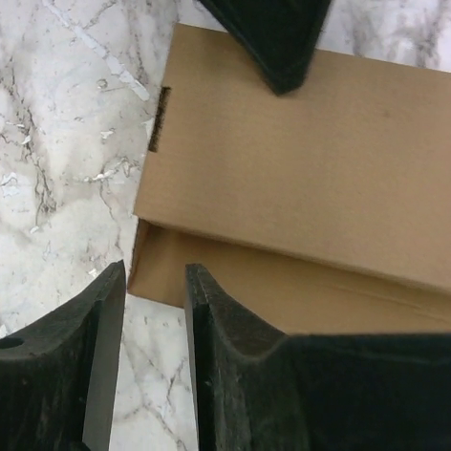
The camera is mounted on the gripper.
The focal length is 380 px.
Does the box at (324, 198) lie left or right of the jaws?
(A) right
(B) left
A
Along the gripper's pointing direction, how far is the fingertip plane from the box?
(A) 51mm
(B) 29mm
B
